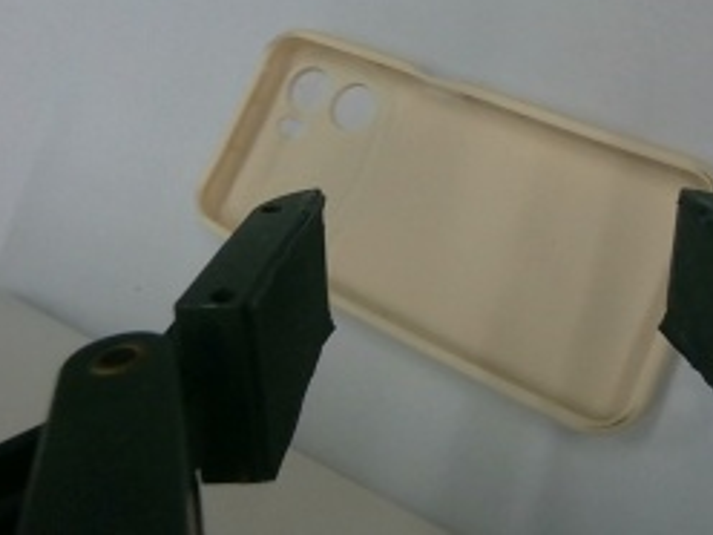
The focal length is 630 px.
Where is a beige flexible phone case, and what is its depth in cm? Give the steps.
Position in the image: (501, 211)
Edge pixels: (403, 340), (519, 102)
Span in pixels = √((519 - 403)² + (340 - 102)²) = 265 px
Real span ≈ 8.3 cm
Depth = focal length · real span / span in pixels = 630 · 8.3 / 265 = 19.7 cm
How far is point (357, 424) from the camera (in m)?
0.20
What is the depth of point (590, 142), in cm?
19.1
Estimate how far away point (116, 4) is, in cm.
28.6
